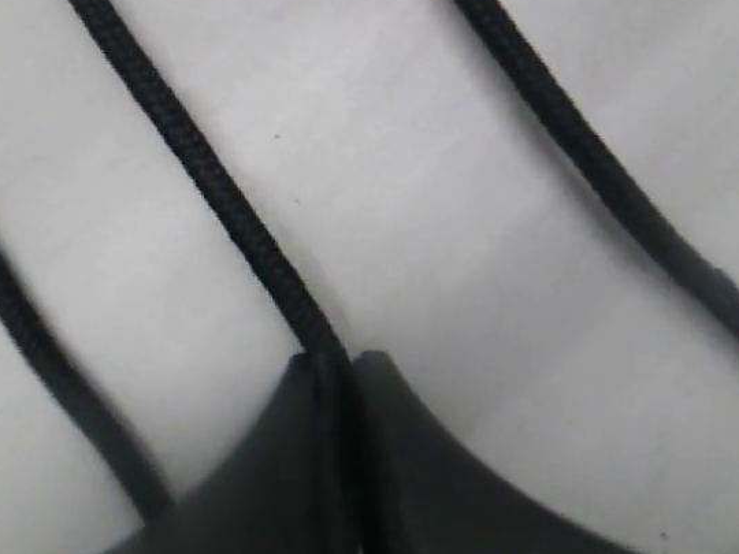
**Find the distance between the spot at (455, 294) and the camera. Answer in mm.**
The image puts the spot at (455, 294) at a depth of 124 millimetres.

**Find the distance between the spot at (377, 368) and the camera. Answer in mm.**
The image puts the spot at (377, 368) at a depth of 109 millimetres.

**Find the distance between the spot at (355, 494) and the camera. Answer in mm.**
The image puts the spot at (355, 494) at a depth of 109 millimetres.

